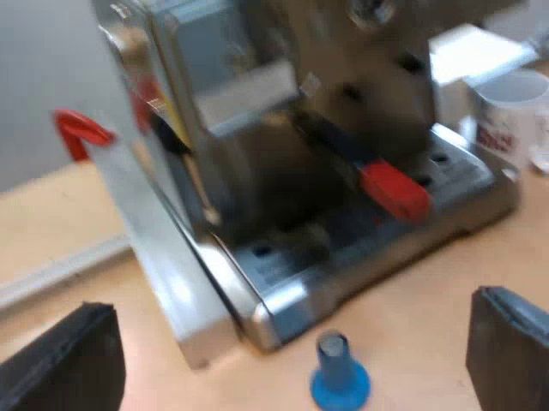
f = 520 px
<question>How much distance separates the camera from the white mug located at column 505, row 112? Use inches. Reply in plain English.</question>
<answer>Estimated at 22.0in.</answer>
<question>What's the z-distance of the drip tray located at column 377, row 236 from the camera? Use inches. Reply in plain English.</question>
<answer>It's 19.6in away.</answer>
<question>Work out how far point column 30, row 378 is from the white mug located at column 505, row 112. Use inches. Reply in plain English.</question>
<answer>I get 22.3in.</answer>
